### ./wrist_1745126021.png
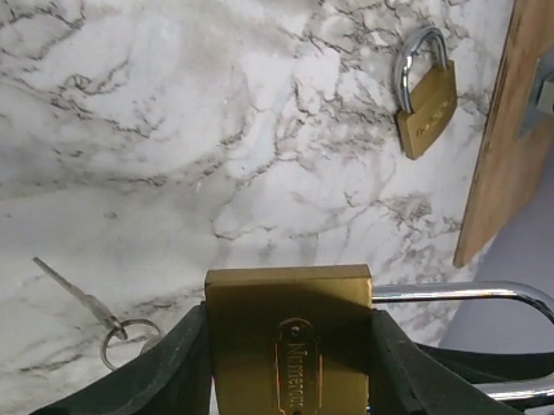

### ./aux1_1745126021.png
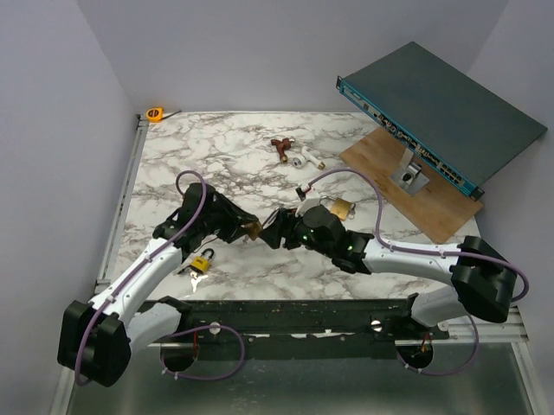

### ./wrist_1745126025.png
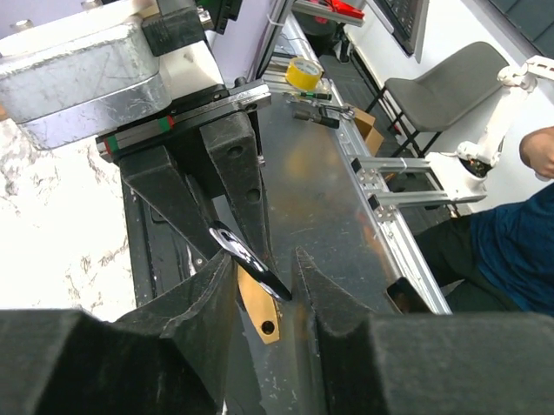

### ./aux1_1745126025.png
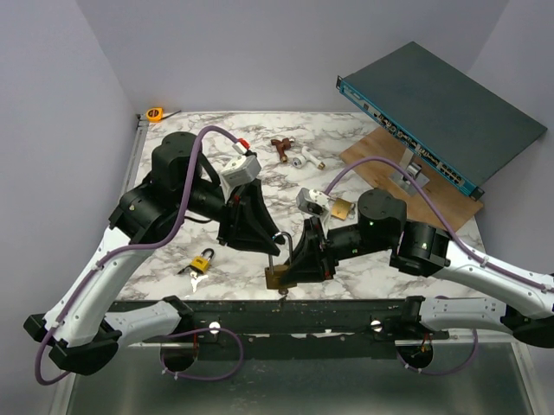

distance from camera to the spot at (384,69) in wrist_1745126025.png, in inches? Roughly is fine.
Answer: 105
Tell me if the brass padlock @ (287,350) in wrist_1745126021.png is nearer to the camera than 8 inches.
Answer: yes
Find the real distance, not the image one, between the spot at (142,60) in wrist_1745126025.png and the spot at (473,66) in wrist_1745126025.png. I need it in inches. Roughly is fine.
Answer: 93
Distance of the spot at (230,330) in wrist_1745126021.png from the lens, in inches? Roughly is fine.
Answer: 6
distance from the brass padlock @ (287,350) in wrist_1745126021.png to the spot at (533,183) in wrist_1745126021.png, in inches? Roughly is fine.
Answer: 28
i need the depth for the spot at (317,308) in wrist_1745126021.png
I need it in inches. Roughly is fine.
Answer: 5
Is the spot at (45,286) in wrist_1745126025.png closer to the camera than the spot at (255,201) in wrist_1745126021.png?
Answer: no
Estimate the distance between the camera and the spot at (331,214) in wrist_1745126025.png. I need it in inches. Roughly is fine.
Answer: 29
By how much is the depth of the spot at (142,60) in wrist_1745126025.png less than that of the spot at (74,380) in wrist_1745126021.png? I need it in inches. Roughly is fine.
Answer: 7
